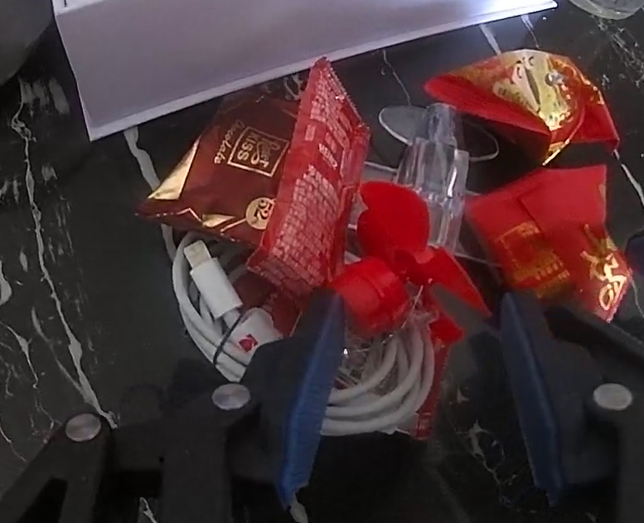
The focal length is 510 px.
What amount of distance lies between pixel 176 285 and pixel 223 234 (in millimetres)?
20

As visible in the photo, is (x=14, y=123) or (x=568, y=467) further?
(x=14, y=123)

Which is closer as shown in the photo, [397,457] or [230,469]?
[230,469]

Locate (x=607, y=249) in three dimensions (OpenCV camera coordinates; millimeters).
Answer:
(90, -1, 145)

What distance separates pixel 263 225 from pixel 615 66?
7.81 inches

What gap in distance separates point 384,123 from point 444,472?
0.401 ft

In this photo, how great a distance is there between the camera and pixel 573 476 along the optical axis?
65 mm

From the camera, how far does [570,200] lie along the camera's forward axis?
15.0cm

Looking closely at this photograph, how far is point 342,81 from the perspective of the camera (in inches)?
7.11

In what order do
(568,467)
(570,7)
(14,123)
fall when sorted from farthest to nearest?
1. (570,7)
2. (14,123)
3. (568,467)

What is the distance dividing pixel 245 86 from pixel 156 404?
109 mm

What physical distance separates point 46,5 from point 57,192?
0.063 meters

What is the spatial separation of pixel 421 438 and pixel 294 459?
0.073m

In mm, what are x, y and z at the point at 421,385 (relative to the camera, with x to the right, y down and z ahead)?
(27, 35, 139)

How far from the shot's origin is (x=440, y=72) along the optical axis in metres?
0.189

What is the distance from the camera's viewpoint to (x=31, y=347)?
0.138 m

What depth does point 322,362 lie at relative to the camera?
0.333 ft

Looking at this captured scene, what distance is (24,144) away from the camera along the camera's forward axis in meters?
0.154

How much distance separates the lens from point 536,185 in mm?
156

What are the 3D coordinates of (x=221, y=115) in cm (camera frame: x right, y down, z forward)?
(-3.3, -4.5, 15.6)

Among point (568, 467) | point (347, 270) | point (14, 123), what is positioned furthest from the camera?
point (14, 123)

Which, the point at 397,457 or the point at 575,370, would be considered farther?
the point at 397,457

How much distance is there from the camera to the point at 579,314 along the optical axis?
0.431 ft
